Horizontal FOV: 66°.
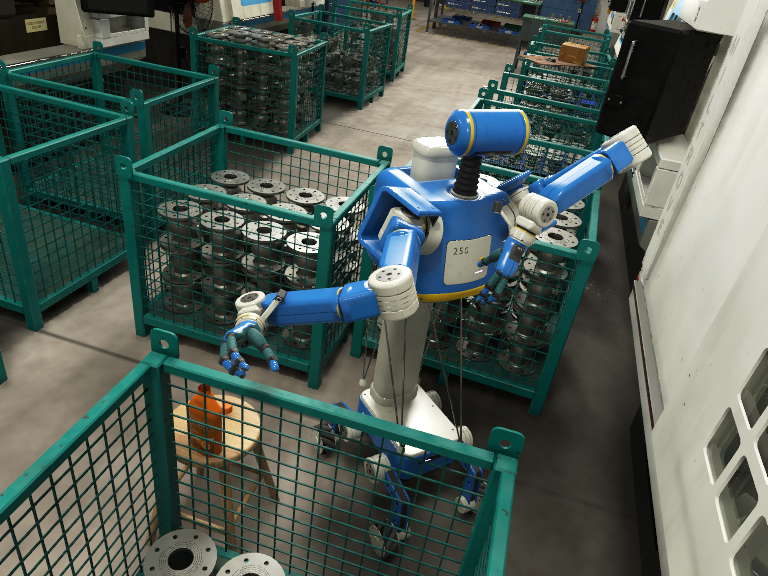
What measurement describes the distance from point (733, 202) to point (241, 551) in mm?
1708

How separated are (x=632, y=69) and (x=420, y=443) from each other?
2.102 meters

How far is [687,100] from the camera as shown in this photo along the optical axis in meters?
2.834

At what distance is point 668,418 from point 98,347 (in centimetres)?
239.2

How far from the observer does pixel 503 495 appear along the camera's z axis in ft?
4.123

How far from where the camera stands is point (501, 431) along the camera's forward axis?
4.367ft

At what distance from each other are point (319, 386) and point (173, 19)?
175.83 inches

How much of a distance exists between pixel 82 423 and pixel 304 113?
4.466m

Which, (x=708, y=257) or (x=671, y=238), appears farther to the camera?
(x=671, y=238)

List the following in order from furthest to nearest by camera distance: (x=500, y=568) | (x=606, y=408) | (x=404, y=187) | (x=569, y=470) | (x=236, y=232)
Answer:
(x=606, y=408) > (x=236, y=232) > (x=569, y=470) > (x=404, y=187) > (x=500, y=568)

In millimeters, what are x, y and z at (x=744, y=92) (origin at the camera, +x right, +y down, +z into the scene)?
(1053, -571, 1744)

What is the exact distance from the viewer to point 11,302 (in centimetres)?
274.0

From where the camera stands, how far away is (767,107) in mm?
1531

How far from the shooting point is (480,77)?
9118 millimetres

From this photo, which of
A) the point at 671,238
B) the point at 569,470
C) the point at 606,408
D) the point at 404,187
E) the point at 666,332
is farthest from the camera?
the point at 606,408

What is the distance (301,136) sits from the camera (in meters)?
5.357

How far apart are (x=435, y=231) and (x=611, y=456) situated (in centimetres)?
157.7

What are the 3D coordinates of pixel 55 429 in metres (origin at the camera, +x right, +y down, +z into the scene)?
(-1.273, 0.548, 2.312)

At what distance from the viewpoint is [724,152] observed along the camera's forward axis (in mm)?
1760

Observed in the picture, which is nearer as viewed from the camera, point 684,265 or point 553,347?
point 684,265

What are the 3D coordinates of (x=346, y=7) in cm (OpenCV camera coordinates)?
(-48.8, -364.7, 775.8)

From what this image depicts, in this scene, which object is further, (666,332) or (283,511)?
(283,511)

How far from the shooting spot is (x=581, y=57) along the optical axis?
602.0 cm
